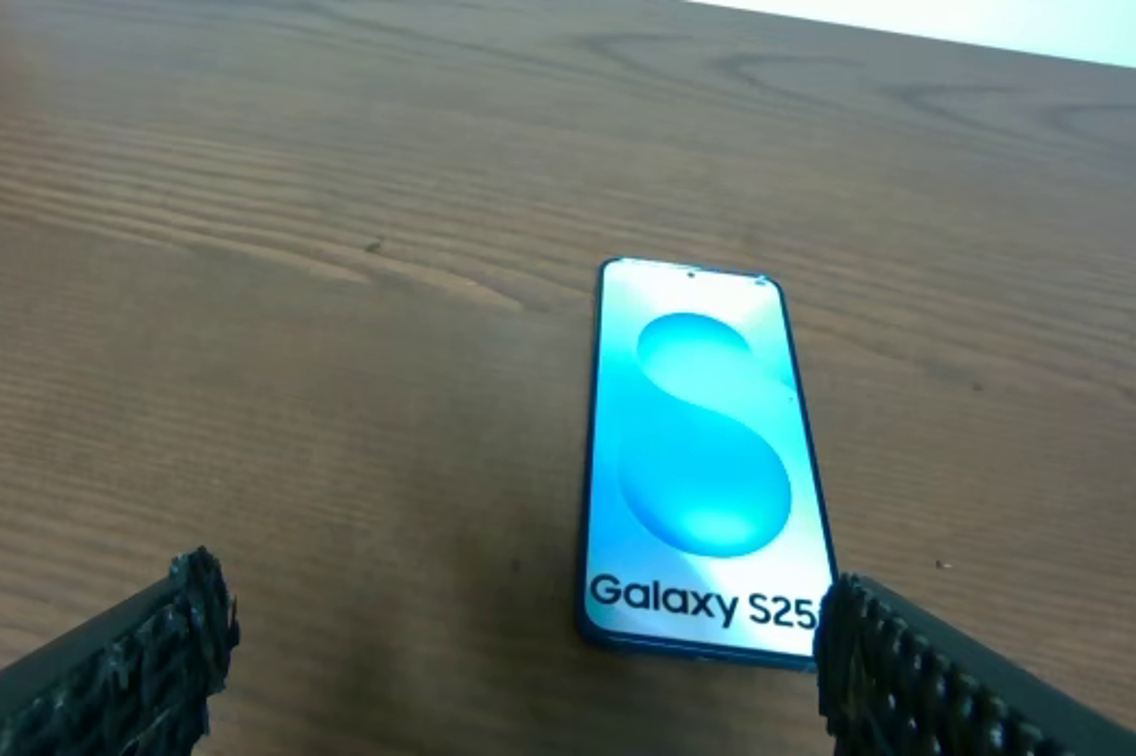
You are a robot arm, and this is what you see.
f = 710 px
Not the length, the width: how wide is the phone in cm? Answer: 7.3 centimeters
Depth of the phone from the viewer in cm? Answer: 20.0 centimeters
